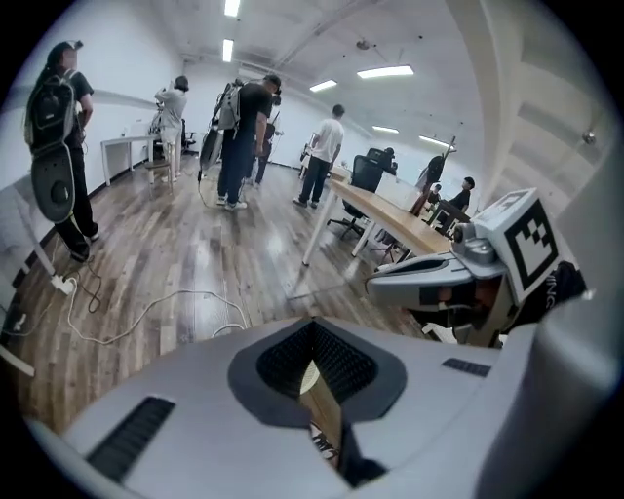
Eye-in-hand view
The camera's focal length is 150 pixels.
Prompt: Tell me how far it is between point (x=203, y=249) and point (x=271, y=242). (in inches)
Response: 24.7 in

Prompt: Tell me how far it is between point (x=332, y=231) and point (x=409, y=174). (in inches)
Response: 190.7 in

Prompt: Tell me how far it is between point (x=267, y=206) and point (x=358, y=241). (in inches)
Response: 56.5 in

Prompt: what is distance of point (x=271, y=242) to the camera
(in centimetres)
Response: Roughly 143.4 cm.

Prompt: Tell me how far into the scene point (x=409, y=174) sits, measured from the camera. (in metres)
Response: It's roughly 4.576 m from the lens.

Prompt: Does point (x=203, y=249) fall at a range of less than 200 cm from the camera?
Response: yes

